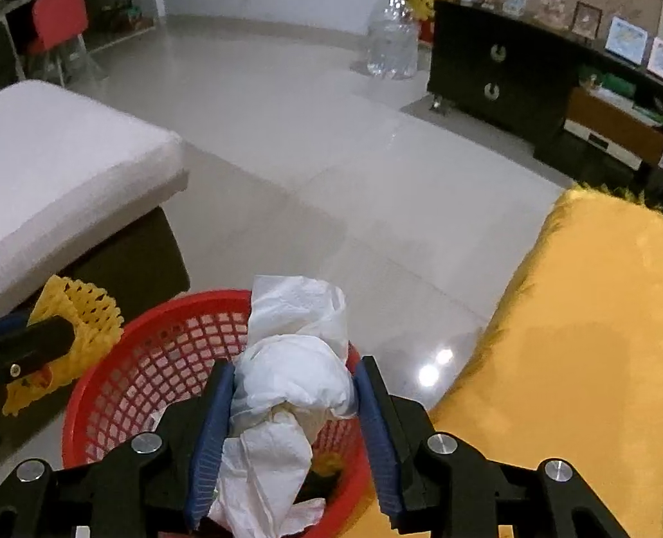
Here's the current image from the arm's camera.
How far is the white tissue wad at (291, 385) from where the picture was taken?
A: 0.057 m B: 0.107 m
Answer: B: 0.107 m
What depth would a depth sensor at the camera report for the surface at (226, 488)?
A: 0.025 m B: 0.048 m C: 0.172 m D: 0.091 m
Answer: D: 0.091 m
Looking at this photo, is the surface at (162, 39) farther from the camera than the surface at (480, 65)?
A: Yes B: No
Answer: A: Yes
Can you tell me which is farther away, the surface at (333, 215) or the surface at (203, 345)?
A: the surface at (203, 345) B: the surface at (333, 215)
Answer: B: the surface at (333, 215)
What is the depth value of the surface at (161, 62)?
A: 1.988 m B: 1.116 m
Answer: A: 1.988 m
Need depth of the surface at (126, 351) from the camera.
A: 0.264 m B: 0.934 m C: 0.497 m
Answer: A: 0.264 m
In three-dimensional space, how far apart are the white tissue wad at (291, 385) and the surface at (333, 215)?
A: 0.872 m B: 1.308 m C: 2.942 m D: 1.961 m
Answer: A: 0.872 m
